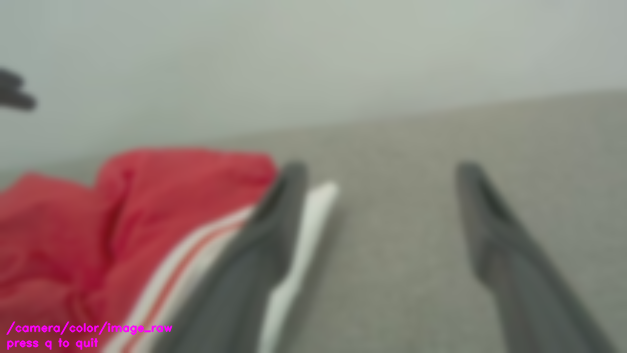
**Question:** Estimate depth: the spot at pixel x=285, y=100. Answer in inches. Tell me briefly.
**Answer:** It's 23.3 inches away.

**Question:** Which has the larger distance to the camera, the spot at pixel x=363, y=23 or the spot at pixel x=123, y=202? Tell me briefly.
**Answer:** The spot at pixel x=363, y=23 is further.

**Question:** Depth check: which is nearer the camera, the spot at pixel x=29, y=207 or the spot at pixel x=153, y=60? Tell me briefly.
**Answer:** Looks like the spot at pixel x=29, y=207.

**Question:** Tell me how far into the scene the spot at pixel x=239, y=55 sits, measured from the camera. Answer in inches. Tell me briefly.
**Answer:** Roughly 22.3 inches.

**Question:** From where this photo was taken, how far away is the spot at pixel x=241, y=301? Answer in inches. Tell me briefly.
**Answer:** The depth is 2.9 inches.

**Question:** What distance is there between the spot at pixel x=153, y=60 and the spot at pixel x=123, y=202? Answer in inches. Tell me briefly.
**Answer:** Roughly 16.5 inches.

